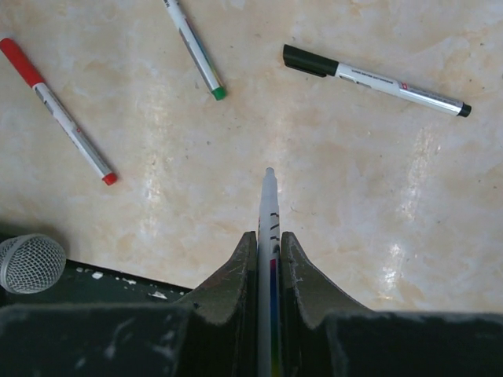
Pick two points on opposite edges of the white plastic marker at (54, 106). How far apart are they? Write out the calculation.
True size ≈ 14.3 cm
Opposite edges: (3, 39), (112, 183)
Size in pixels = sqrt((112 - 3)^2 + (183 - 39)^2) = 181 px
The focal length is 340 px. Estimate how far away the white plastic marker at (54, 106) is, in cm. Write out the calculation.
Distance from the camera = focal length * true size / size in pixels = 340 * 14.3 / 181 = 26.9 cm
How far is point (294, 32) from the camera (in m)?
0.252
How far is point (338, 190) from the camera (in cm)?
27.3
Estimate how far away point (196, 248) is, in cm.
30.0
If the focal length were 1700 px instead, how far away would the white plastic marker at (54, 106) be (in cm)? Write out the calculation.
Distance from the camera = focal length * true size / size in pixels = 1700 * 14.3 / 181 = 134.3 cm
